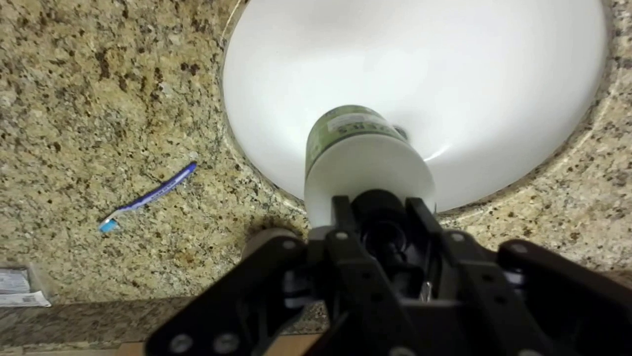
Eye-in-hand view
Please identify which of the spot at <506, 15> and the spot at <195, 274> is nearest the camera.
The spot at <506, 15>.

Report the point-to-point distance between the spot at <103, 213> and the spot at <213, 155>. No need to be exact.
19 cm.

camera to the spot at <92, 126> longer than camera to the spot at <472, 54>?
Yes.

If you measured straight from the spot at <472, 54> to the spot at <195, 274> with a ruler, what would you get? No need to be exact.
48 cm.

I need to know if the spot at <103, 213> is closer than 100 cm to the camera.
Yes.

